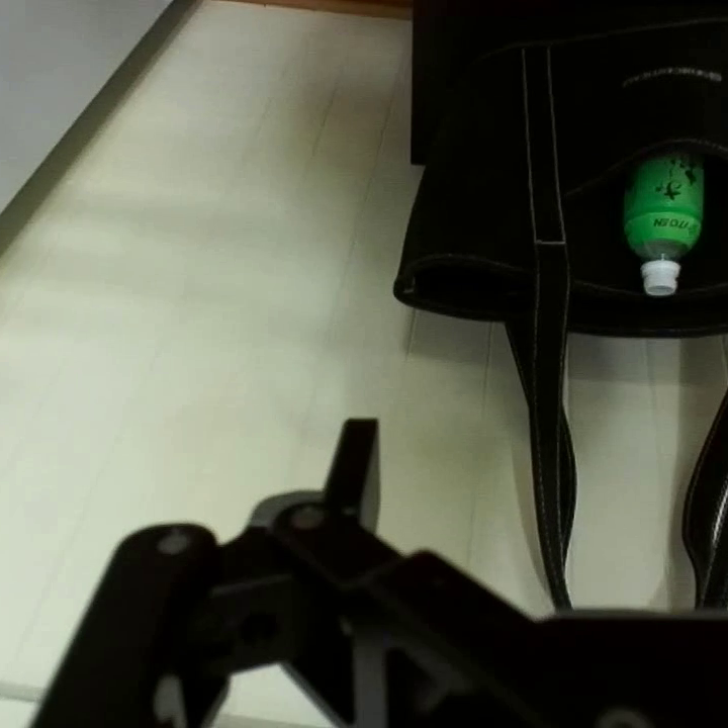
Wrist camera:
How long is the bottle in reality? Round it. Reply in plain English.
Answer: 5 inches or so.
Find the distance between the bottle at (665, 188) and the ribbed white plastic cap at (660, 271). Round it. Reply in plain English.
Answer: They're about 3 inches apart.
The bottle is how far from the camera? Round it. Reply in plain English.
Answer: It's 24 inches away.
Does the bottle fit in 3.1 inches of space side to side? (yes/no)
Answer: Yes
